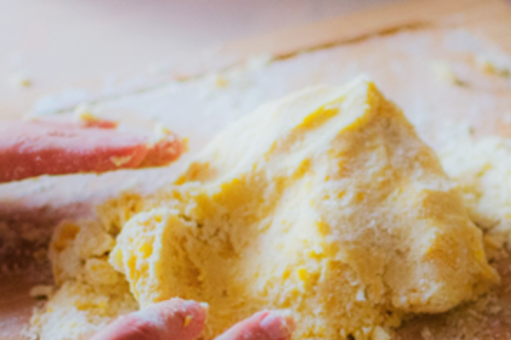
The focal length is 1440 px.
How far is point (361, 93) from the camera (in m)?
0.61
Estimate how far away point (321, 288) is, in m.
0.58
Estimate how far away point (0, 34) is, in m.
0.82
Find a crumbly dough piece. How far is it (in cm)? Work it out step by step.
Pixel: (299, 225)
Endpoints: (58, 239), (466, 215)
Size in pixels = sqrt((466 - 58)**2 + (239 - 215)**2) = 409 px
True size ~ 16.8 cm
Depth = focal length * true size / size in pixels = 1440 * 16.8 / 409 = 59.1 cm
